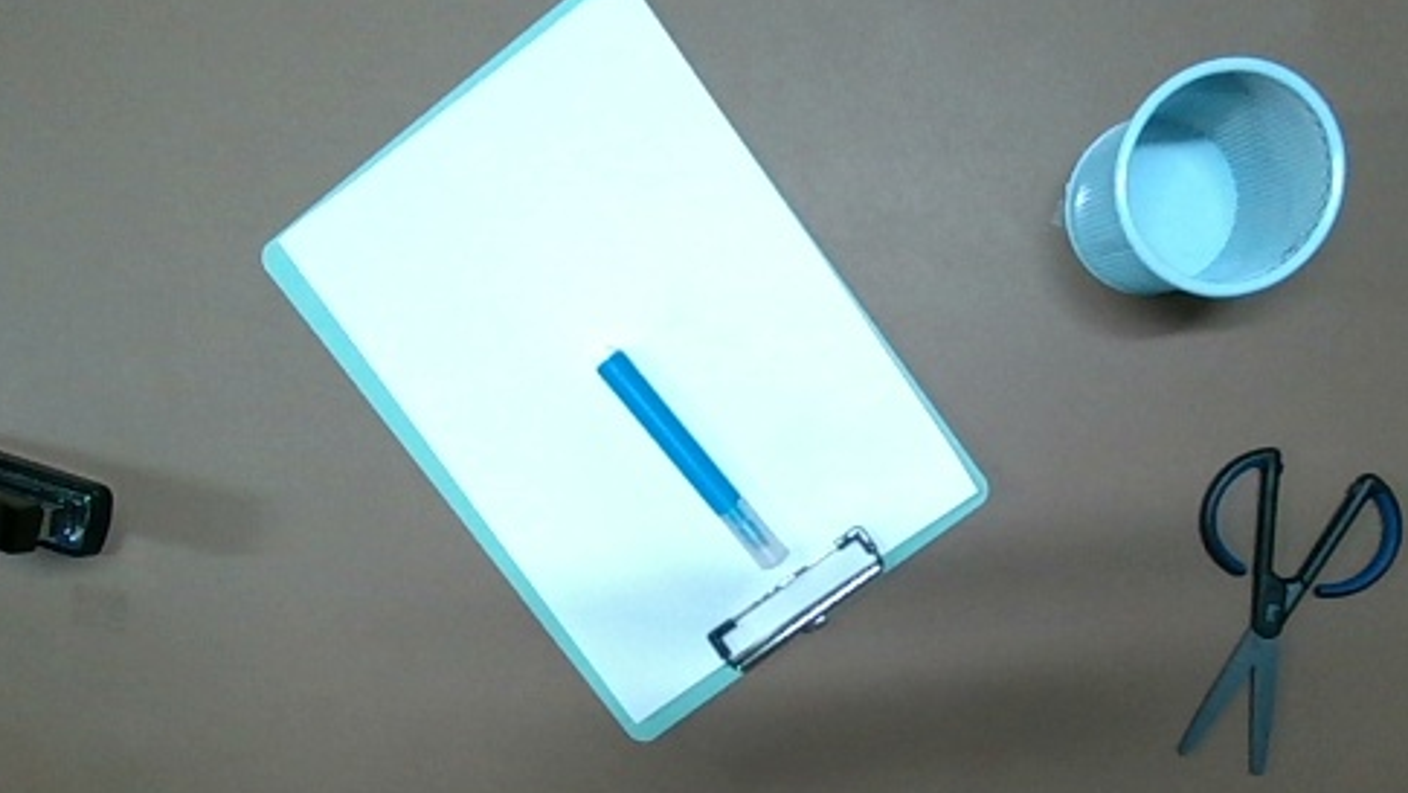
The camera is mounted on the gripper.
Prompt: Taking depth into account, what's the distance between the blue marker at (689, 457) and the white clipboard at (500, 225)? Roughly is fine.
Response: Roughly 6 in.

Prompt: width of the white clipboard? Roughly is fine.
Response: Just about 12 in.

